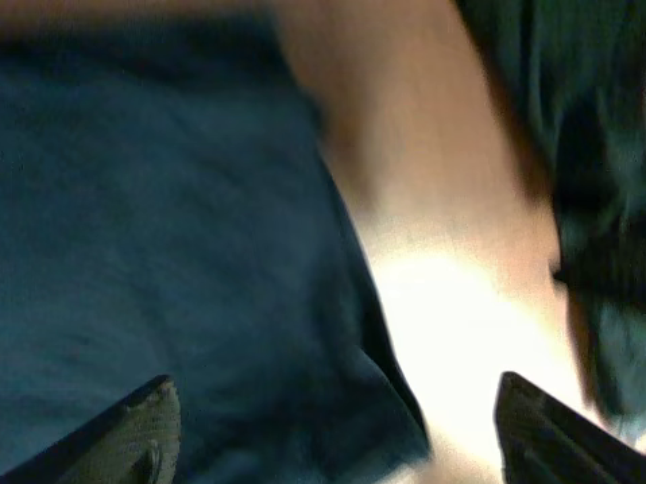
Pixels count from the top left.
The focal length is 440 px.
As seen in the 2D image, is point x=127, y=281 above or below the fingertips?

In the 2D image, point x=127, y=281 is above the fingertips.

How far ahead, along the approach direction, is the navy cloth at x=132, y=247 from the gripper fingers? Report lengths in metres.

Measured along the approach axis, the fingertips are short of the navy cloth at x=132, y=247 by 0.129 metres.

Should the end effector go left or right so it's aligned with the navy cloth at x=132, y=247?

To center on the navy cloth at x=132, y=247, the arm must translate left.

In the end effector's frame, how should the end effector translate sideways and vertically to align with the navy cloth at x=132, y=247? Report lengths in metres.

Aligning the claw with the navy cloth at x=132, y=247 in the gripper frame takes 0.106 metres left and 0.028 metres down.

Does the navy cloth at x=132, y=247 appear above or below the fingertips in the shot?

In the shot, the navy cloth at x=132, y=247 is above the fingertips.

